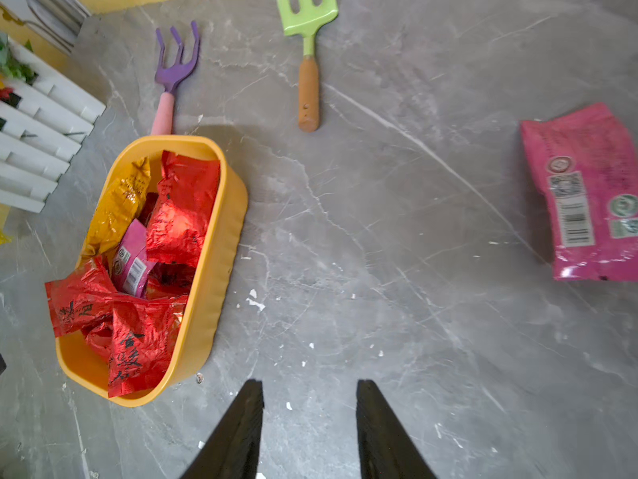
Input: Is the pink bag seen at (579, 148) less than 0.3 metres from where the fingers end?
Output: yep
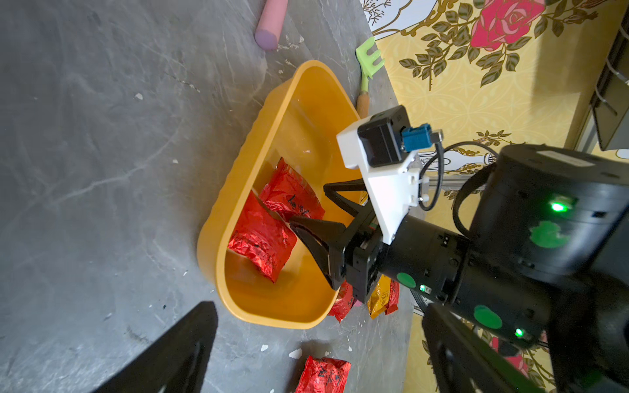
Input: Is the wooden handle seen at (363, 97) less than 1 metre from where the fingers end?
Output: yep
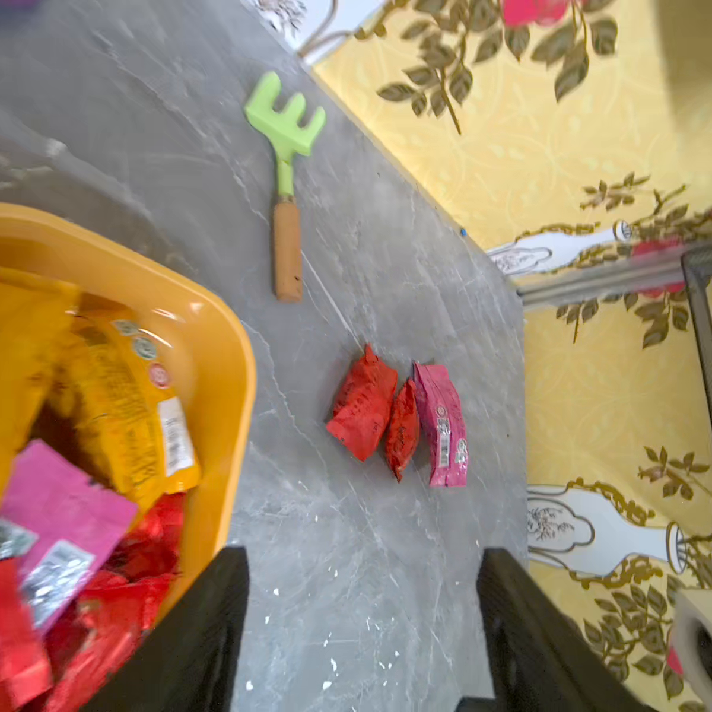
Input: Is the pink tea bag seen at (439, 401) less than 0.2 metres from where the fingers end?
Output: nope
